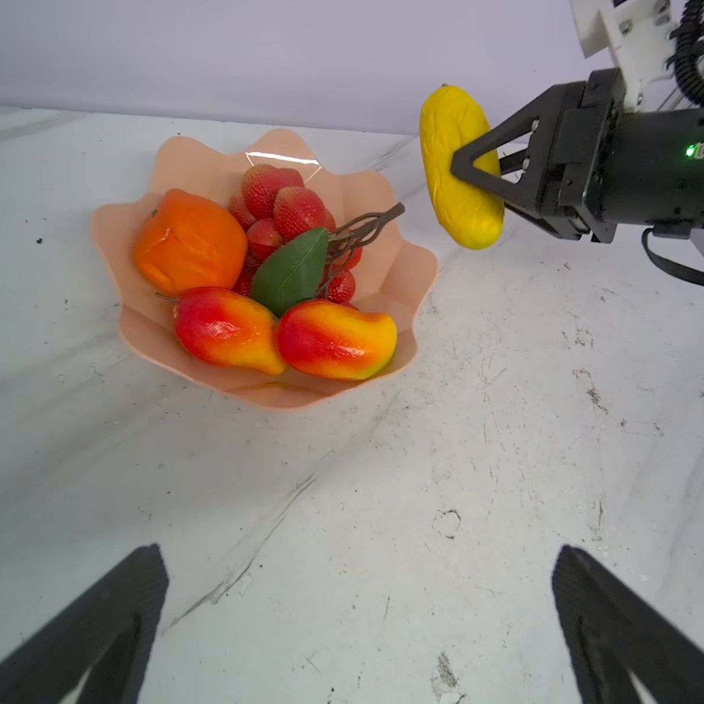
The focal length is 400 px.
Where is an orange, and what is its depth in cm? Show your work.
Position in the image: (191, 245)
Edges: (170, 295), (212, 201)
Size in pixels = sqrt((212 - 170)^2 + (295 - 201)^2) = 103 px
Physical size ≈ 6.7 cm
Distance = focal length * physical size / size in pixels = 400 * 6.7 / 103 = 26.0 cm
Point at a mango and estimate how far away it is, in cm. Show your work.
Position in the image: (335, 341)
Edges: (278, 328), (392, 355)
Size in pixels = sqrt((392 - 278)^2 + (355 - 328)^2) = 117 px
Physical size ≈ 7.8 cm
Distance = focal length * physical size / size in pixels = 400 * 7.8 / 117 = 26.7 cm
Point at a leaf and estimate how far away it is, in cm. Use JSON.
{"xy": [288, 277], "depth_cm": 27.7}
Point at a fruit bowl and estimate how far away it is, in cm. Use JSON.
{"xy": [398, 267], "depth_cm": 35.6}
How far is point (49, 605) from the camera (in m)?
0.221
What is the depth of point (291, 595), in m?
0.254
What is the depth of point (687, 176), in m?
0.200
